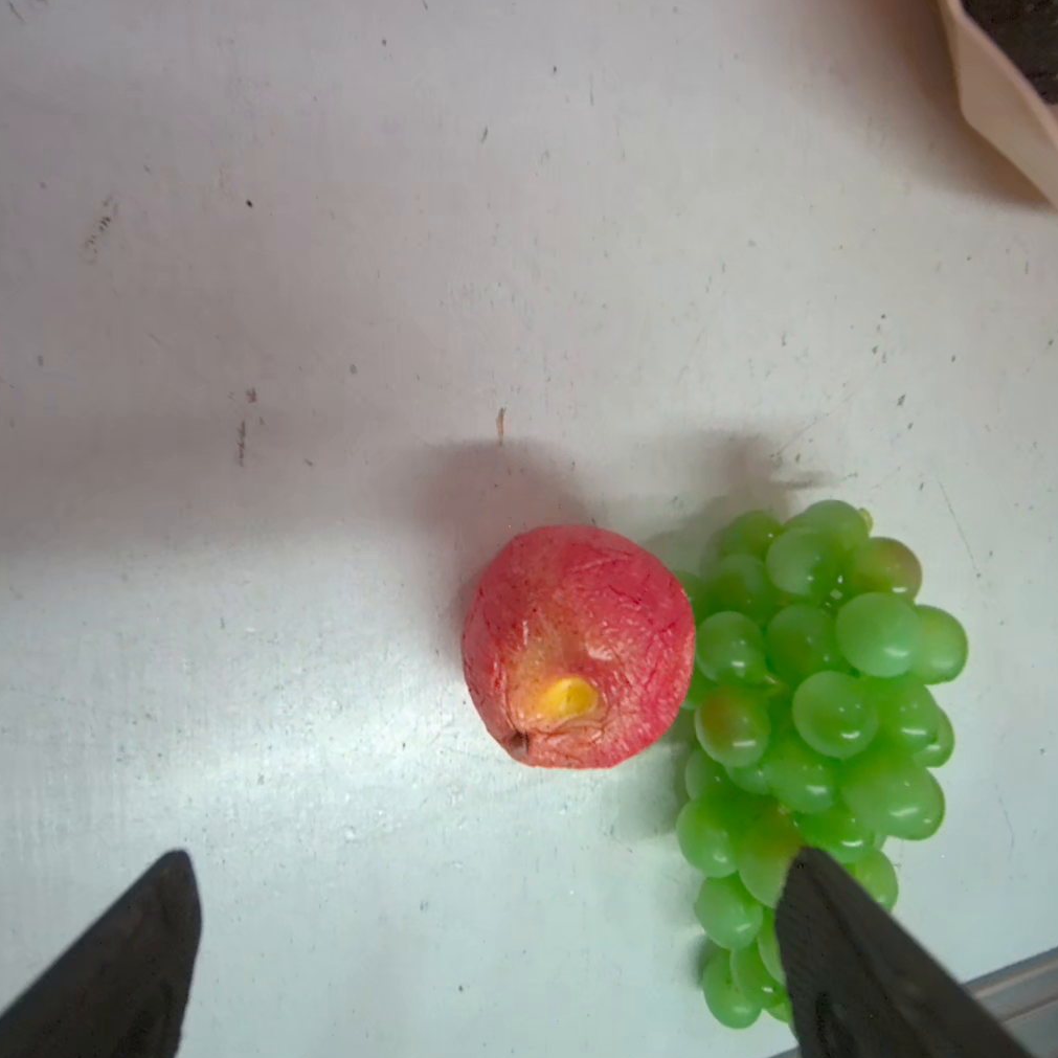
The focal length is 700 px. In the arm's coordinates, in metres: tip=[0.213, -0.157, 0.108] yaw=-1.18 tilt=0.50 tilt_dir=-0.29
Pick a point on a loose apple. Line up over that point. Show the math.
Loose apple: pixel (580, 647)
Going straight down, the gripper lands at: (352, 671)
Offset right in the picture ≈ 0.043 m
Offset up in the picture ≈ 0.015 m
Picture right, in the arm's axes = (cos(yaw), sin(yaw)) = (cos(-1.18), sin(-1.18)) = (0.381, -0.925)
Picture up, in the arm's axes = (-sin(yaw), cos(yaw)) = (0.925, 0.381)
Move = offset right · picture right + offset up · picture up = 0.043 · (0.381, -0.925) + 0.015 · (0.925, 0.381) = (0.030, -0.034) m
Goal = tip + move = (0.213, -0.157) + (0.030, -0.034) = (0.243, -0.191) m
Distance to move = √(0.030² + (-0.034)²) = 0.045 m
Lined up before the move (within 0.02 m)? 0.045 ≥ 0.02, so no
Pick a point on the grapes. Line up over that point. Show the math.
Grapes: pixel (820, 710)
Going straight down, the gripper lands at: (352, 671)
Offset right in the picture ≈ 0.097 m
Offset up in the picture ≈ 0.000 m
Picture right, in the arm's axes = (cos(yaw), sin(yaw)) = (cos(-1.18), sin(-1.18)) = (0.381, -0.925)
Picture up, in the arm's axes = (-sin(yaw), cos(yaw)) = (0.925, 0.381)
Move = offset right · picture right + offset up · picture up = 0.097 · (0.381, -0.925) + 0.000 · (0.925, 0.381) = (0.037, -0.090) m
Goal = tip + move = (0.213, -0.157) + (0.037, -0.090) = (0.250, -0.247) m
Distance to move = √(0.037² + (-0.090)²) = 0.097 m
Lined up before the move (within 0.02 m)? 0.097 ≥ 0.02, so no
